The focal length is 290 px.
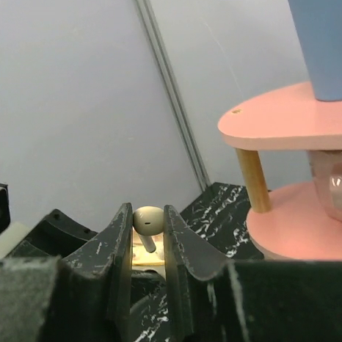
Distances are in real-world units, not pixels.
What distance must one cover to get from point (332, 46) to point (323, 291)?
0.321 meters

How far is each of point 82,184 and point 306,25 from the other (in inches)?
23.34

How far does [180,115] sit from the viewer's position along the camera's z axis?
90.2 centimetres

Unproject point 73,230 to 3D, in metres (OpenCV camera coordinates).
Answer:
(-0.090, 0.055, 0.259)

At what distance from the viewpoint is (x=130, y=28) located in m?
0.778

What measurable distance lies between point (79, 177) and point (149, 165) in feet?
0.737

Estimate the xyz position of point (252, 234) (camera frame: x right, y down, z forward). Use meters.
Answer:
(0.117, 0.092, 0.424)

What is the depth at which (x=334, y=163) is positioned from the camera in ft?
1.101

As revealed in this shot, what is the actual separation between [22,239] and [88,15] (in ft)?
2.117

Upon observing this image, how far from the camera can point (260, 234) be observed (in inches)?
16.47

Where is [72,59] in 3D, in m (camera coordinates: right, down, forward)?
(-0.239, -0.269, 0.681)

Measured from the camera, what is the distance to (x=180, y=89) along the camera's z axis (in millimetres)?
875

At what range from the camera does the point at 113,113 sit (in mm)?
768

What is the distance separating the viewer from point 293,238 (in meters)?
0.392

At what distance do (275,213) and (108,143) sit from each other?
47.7cm

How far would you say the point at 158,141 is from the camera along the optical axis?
0.879m

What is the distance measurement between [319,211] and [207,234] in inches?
14.99

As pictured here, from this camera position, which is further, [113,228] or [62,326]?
[113,228]

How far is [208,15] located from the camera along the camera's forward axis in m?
0.684

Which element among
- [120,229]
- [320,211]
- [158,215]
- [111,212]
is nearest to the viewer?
[120,229]

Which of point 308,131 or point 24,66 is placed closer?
point 308,131

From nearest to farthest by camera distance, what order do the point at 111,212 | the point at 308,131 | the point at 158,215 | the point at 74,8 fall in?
the point at 158,215 < the point at 308,131 < the point at 74,8 < the point at 111,212

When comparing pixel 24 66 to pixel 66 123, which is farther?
pixel 66 123
